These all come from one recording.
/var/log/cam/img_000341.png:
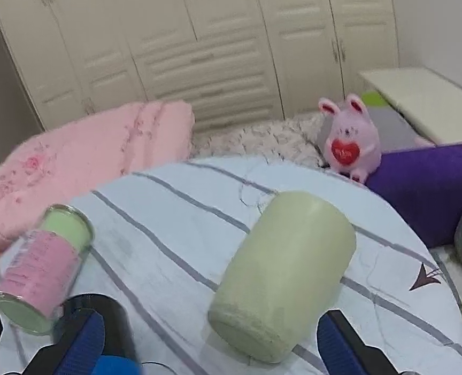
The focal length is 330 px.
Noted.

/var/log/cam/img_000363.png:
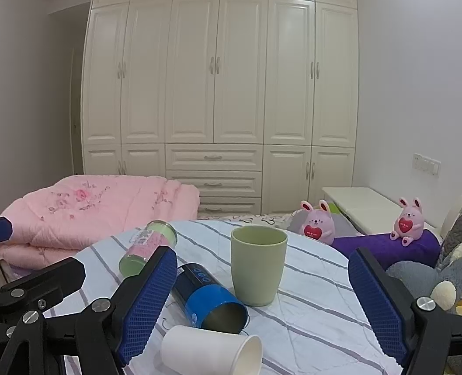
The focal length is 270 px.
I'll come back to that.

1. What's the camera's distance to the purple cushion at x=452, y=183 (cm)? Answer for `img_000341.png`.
54.7
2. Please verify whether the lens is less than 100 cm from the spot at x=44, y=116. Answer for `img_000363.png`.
No
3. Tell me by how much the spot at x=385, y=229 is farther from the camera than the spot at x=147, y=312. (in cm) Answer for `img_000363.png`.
104.1
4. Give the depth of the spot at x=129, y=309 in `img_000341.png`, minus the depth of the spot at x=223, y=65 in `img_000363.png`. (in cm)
-169.6
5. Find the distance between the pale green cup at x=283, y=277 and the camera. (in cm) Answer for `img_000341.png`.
19.3
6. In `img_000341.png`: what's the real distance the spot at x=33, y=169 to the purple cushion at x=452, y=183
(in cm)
133.7
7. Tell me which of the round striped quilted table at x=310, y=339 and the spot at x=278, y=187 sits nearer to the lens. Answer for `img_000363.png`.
round striped quilted table at x=310, y=339
